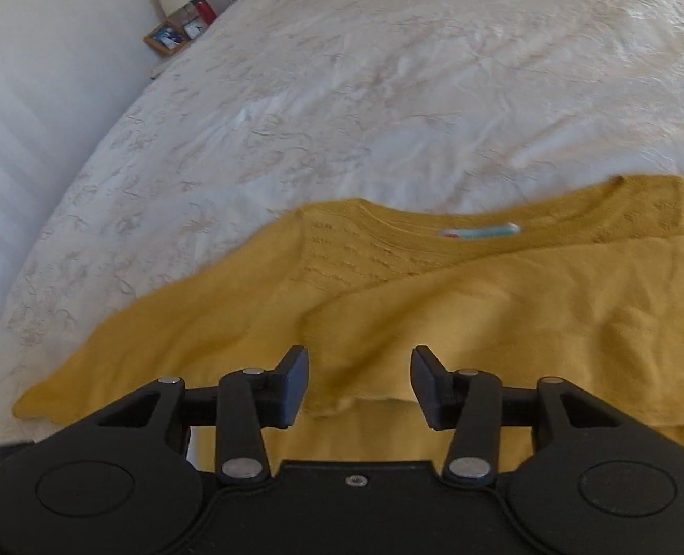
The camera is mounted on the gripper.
Subtracting the depth of the spot at pixel <457, 228> from that of the spot at pixel <283, 246> gives 2.4 inches.
Subtracting the depth of the spot at pixel <592, 415> from that of the mustard sweater seen at <405, 259> gives 7.8 inches.
Subtracting the depth of the spot at pixel <479, 142> from that of the spot at pixel <265, 182> gives 3.7 inches.
Between the spot at pixel <451, 407> and the spot at pixel <611, 114>, the one lying at greater depth is the spot at pixel <611, 114>.
The 3D distance between the spot at pixel <265, 182> and the mustard sweater seen at <405, 259> comes to 7.4 inches.
